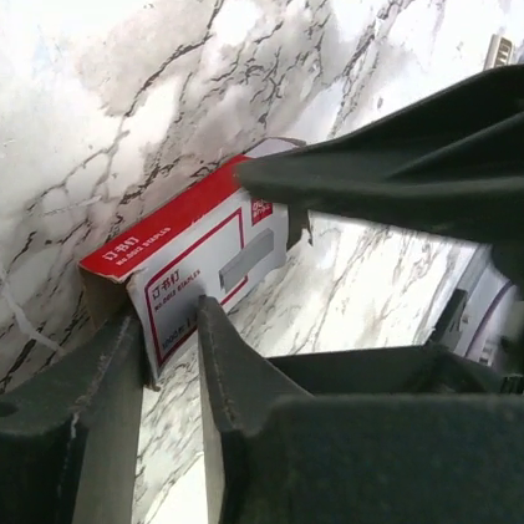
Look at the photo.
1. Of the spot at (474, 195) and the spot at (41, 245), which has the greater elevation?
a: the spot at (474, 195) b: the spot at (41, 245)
a
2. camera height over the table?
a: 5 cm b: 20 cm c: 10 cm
c
